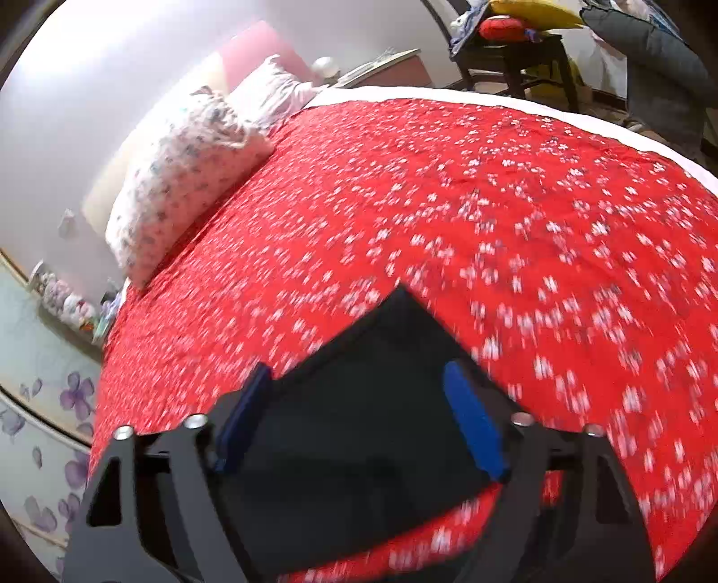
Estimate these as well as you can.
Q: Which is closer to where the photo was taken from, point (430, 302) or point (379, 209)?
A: Point (430, 302).
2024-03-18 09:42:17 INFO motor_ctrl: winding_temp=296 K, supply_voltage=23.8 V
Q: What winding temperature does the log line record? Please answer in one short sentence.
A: The recorded winding temperature is 296 K.
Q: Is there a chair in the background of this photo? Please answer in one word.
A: Yes
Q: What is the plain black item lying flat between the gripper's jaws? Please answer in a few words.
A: A piece of black fabric
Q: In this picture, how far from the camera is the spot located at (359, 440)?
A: About 14.8 centimeters.
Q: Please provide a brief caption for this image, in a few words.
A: Gripper over black cloth on a red bed
